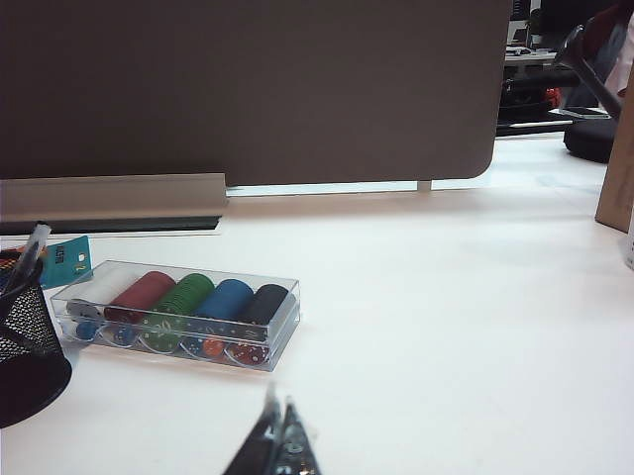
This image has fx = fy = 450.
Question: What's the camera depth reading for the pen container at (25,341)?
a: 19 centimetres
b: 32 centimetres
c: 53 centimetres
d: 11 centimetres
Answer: b

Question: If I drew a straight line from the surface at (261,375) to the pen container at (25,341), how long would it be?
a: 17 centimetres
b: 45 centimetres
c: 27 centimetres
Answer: a

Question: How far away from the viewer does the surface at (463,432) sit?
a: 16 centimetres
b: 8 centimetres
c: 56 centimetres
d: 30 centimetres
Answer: d

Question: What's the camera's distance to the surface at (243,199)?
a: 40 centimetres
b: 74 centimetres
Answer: b

